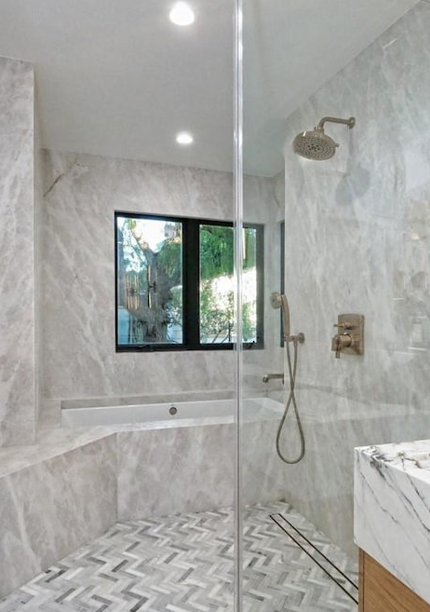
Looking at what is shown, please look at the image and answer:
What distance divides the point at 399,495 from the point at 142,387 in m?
2.99

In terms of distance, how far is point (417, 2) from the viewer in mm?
1760

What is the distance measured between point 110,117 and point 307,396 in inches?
96.6

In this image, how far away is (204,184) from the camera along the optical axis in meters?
4.07

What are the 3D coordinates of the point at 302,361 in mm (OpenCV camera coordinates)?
(315, 207, 1529)

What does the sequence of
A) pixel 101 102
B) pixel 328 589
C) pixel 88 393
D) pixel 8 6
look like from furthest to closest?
pixel 88 393, pixel 101 102, pixel 8 6, pixel 328 589

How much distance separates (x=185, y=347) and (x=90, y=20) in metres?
2.56

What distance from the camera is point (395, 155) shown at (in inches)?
68.6

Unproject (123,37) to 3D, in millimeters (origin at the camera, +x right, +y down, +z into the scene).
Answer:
(-457, -1306, 2204)

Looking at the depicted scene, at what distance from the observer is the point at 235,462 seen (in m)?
1.33

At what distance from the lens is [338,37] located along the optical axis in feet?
5.79

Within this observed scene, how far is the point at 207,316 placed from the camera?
13.1ft

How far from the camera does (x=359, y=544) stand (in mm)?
1107

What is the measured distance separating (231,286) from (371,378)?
67 cm

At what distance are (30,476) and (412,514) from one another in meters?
1.69

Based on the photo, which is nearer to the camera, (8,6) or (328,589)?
(328,589)

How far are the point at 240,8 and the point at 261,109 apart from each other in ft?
0.97

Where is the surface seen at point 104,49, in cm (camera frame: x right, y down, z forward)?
(-57, -131, 230)

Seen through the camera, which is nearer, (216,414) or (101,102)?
(101,102)

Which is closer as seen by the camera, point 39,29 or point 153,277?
point 39,29

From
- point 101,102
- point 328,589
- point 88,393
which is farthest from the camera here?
point 88,393

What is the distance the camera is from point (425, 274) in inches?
66.9

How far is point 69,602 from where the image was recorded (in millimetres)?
1697
